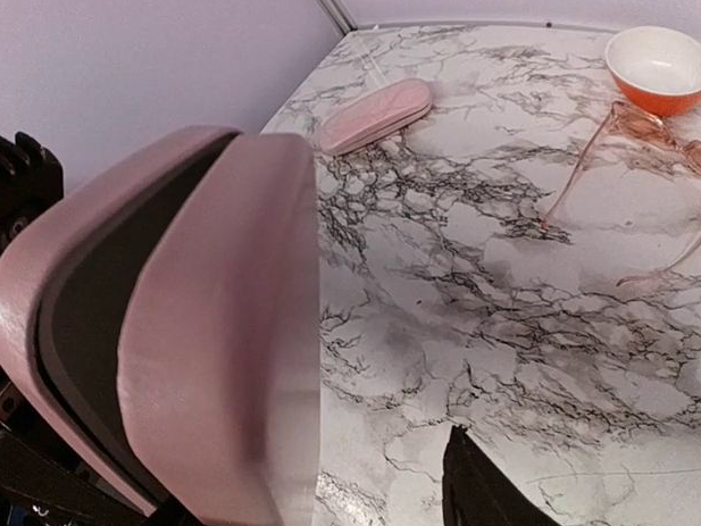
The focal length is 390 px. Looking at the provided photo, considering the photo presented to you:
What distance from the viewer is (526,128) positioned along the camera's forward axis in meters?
0.37

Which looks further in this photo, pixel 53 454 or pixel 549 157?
pixel 549 157

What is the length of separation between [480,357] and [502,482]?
0.781 feet

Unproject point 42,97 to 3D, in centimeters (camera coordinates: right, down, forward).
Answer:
(-46.8, -25.2, 43.1)

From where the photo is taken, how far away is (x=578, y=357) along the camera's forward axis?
252 mm

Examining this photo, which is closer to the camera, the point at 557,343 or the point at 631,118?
the point at 557,343

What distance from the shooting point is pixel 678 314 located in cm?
22.1

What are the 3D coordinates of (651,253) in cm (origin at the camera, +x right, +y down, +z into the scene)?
(24.3, -0.6, 25.2)

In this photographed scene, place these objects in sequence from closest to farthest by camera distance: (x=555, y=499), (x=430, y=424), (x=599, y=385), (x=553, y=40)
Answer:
(x=555, y=499) < (x=599, y=385) < (x=430, y=424) < (x=553, y=40)

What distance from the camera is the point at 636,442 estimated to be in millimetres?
201

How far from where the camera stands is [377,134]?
0.47 metres

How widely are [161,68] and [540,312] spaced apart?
0.65 metres

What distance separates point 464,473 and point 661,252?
287mm

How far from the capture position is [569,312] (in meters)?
0.27

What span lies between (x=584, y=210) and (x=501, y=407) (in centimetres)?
18.2

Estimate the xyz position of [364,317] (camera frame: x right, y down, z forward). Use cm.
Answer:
(1.3, 5.1, 36.8)

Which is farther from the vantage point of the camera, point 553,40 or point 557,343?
point 553,40

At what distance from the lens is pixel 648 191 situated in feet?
0.90

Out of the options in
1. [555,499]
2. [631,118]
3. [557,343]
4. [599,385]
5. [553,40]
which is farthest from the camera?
[553,40]

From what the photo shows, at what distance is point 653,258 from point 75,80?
755 mm

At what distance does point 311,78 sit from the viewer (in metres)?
0.67

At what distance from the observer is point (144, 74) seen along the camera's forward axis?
21.03 inches

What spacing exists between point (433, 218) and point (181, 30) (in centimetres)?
53.4
